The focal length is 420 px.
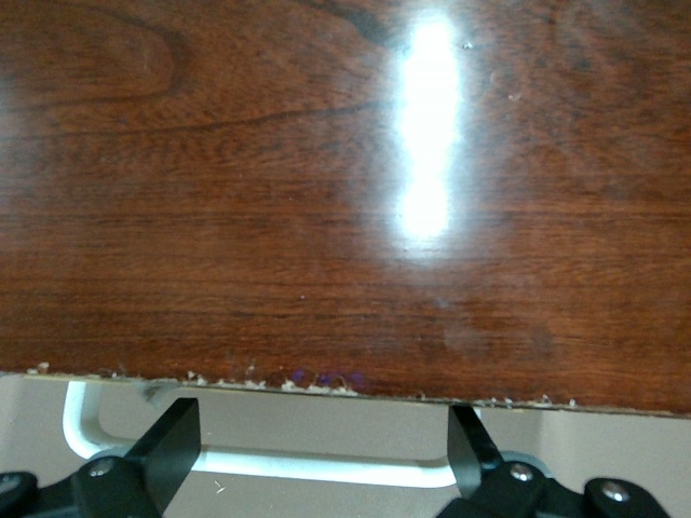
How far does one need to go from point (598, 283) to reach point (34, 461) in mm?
386

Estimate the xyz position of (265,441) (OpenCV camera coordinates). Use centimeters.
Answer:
(-6.2, 13.3, 31.0)

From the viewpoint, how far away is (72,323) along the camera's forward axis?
0.12 meters

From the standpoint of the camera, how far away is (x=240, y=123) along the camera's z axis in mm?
135

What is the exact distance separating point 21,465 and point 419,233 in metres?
0.36

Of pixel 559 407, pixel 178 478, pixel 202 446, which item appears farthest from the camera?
pixel 202 446

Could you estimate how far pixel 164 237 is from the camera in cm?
12.6

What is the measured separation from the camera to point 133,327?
0.393 ft

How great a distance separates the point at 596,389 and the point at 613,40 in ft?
0.38

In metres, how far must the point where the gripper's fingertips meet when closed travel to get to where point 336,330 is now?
0.06

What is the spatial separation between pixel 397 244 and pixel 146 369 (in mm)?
80

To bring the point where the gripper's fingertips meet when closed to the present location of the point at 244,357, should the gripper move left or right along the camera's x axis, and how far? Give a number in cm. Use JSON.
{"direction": "left", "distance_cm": 1.9}

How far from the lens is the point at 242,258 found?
12.4cm

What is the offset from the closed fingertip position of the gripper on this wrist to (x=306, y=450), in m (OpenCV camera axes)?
(-0.021, 0.076, 0.144)

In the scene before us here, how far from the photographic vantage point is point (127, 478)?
101mm

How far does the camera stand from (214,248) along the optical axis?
0.12 m

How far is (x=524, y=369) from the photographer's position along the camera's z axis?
115 millimetres

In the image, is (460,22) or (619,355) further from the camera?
(460,22)

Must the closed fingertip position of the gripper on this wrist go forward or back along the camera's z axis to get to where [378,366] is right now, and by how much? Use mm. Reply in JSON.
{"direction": "back", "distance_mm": 48}

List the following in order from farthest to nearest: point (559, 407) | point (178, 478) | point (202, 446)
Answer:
point (202, 446) → point (178, 478) → point (559, 407)

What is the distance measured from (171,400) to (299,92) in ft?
0.89

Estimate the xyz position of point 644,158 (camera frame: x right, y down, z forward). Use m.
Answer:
(0.092, -0.033, 0.129)

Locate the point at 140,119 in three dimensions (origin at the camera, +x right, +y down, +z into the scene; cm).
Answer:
(-6.8, -4.7, 13.6)

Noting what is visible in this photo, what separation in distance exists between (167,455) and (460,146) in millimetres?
130

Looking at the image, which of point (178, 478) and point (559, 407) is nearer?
point (559, 407)

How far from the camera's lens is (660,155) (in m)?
0.13
